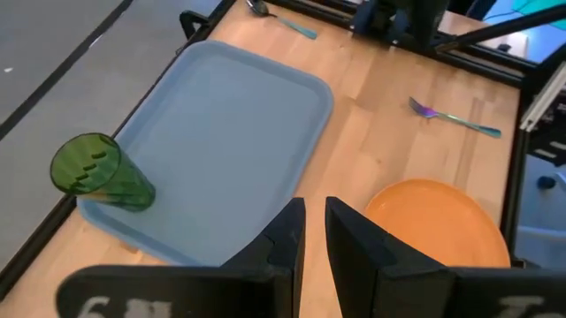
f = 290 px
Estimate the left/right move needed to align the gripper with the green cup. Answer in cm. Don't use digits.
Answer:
left thirty centimetres
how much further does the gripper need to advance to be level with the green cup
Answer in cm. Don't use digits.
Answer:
thirty centimetres
